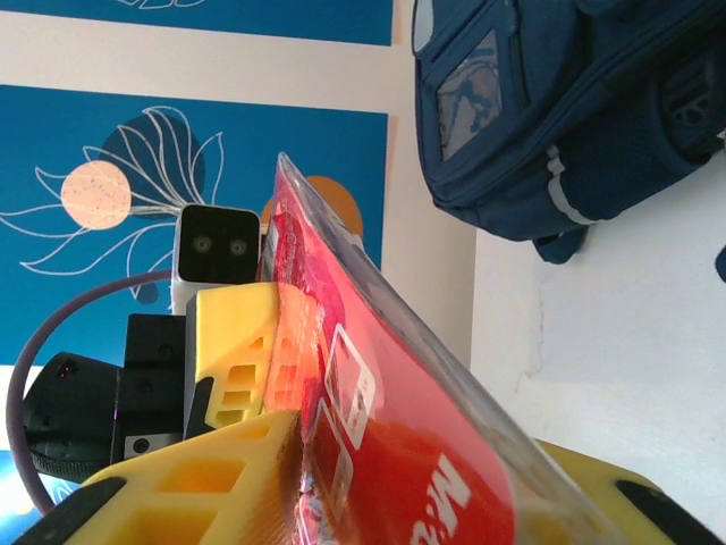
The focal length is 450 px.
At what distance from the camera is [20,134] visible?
2.103 ft

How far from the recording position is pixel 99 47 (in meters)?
0.655

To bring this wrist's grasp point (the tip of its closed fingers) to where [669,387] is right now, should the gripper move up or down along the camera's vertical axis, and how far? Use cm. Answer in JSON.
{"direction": "down", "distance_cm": 3.8}

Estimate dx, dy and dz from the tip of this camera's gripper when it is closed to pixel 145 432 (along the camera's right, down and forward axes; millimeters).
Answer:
(-93, 34, 94)

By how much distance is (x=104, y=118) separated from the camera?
65.4cm

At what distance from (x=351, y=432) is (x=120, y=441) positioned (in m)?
0.154

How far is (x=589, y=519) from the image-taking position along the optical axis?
0.056 metres

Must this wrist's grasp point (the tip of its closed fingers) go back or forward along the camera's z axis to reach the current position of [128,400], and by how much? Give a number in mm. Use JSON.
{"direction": "forward", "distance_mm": 92}

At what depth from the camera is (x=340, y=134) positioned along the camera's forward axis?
2.268 feet

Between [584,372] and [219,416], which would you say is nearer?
[219,416]

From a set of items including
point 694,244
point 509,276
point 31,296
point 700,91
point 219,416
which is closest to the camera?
point 219,416

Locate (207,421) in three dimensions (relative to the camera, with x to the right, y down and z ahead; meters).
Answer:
(-0.054, 0.052, 0.156)

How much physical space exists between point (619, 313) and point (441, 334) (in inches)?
15.14

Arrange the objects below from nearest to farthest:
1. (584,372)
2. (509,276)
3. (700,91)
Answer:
1. (700,91)
2. (584,372)
3. (509,276)

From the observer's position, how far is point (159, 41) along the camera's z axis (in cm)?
66.5

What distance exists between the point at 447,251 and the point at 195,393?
589mm

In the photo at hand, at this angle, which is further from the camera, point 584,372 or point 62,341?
point 62,341

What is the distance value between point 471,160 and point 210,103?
0.486m

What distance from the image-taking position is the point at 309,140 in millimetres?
686

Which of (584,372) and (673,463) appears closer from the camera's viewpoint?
(673,463)

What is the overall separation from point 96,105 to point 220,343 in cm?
67.1

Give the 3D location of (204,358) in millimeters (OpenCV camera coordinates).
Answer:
(-51, 28, 145)

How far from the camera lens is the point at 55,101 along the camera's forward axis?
64.7 cm

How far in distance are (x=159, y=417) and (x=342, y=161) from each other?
554mm

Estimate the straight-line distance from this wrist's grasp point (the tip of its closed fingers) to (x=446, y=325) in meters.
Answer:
0.621

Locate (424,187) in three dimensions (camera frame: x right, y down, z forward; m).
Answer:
(0.101, -0.133, 0.700)

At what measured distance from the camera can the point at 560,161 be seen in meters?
0.298
